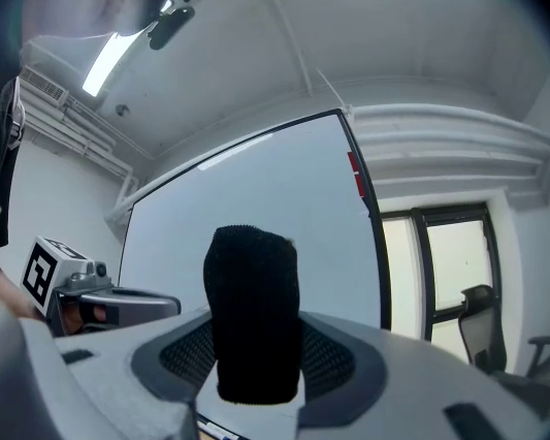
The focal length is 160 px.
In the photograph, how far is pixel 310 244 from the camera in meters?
0.329

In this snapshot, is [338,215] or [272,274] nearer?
[272,274]

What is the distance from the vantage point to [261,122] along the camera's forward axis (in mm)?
1628

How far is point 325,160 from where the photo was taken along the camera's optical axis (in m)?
0.385

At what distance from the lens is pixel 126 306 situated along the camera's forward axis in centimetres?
9.7

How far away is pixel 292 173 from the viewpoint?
410 mm

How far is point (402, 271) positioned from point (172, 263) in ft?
5.243

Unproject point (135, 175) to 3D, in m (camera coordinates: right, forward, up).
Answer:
(-2.203, 1.942, 0.778)

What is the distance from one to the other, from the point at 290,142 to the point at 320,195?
0.688 ft

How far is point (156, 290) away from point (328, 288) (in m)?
0.607

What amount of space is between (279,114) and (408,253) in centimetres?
188.0

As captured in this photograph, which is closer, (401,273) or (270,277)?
(270,277)

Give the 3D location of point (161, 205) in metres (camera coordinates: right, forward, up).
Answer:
(-0.542, 0.645, 0.082)

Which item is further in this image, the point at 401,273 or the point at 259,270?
the point at 401,273

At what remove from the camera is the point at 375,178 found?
3.841 ft

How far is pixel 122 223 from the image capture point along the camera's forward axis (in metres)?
1.754

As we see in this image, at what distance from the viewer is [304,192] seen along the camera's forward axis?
37.6 centimetres

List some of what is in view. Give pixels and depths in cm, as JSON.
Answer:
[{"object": "eraser", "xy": [253, 313], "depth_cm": 7.7}]
